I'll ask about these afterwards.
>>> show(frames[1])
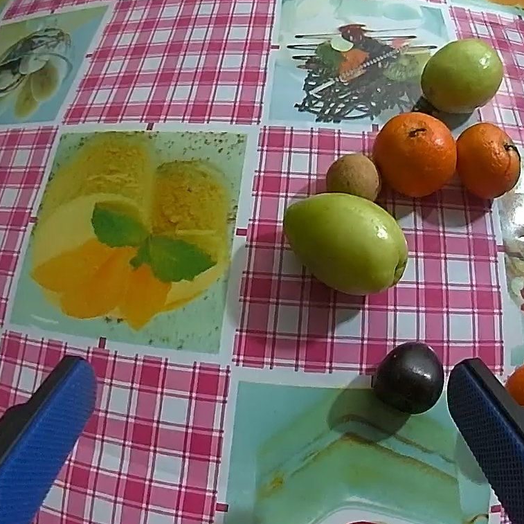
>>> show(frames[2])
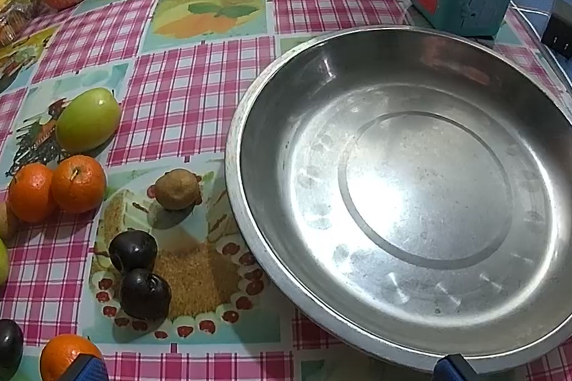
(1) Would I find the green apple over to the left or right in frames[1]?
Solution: right
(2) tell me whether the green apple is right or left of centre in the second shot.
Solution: left
